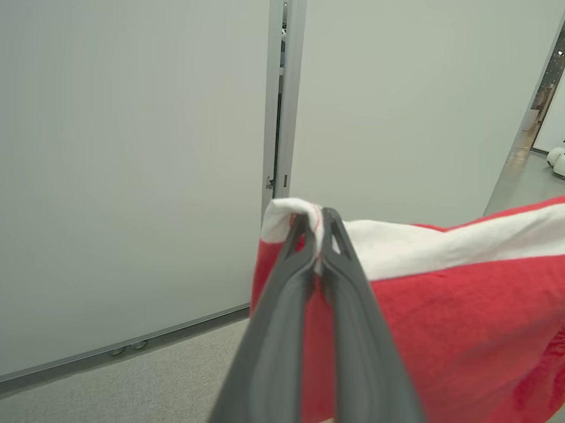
Out of point column 36, row 189 and point column 242, row 266, closest to the camera is point column 36, row 189.
The range from the camera to point column 153, row 383 is 414mm.
The direct distance between point column 363, row 145 and point column 36, row 189 works out to 758mm.
Measured from the camera, point column 559, row 123 is 3047mm away.
The depth at point column 353, row 187 is 881mm.
The range from the camera to point column 363, row 145 is 821mm.
Point column 559, row 123 and point column 538, row 169 sit about 690mm from each other.
The depth at point column 538, row 169 is 2988mm.
